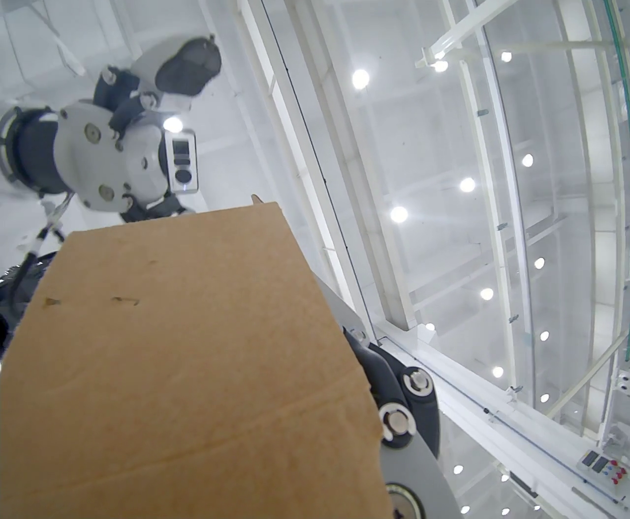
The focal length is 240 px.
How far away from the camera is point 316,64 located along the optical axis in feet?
13.598

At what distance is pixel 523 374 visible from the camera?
417.5 centimetres

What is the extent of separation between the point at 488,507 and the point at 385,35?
27.290 ft

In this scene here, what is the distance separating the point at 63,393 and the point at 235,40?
636.9 centimetres

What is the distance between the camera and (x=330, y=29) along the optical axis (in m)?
3.674

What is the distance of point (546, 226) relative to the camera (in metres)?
3.778

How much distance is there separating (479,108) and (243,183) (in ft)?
14.880

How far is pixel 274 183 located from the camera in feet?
17.336

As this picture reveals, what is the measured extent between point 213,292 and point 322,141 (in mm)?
5174

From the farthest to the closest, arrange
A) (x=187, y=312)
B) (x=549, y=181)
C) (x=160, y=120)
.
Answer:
(x=549, y=181), (x=160, y=120), (x=187, y=312)

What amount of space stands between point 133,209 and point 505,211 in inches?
190.75

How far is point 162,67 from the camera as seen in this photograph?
0.116 meters

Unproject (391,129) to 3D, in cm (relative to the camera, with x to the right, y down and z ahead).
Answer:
(150.1, -241.3, 408.0)

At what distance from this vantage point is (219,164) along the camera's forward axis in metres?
5.299

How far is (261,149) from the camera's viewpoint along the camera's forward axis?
505.3 cm

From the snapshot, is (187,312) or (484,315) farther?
(484,315)

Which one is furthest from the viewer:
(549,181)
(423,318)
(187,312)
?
(423,318)

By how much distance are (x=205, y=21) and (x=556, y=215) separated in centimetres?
743.3

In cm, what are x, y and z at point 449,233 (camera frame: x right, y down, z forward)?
(275.0, -63.0, 447.8)

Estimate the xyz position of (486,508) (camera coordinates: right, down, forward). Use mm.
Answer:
(3248, 4396, 3698)

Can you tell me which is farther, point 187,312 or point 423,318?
point 423,318

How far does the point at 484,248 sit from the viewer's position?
4.310 m

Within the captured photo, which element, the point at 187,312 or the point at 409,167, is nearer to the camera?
the point at 187,312
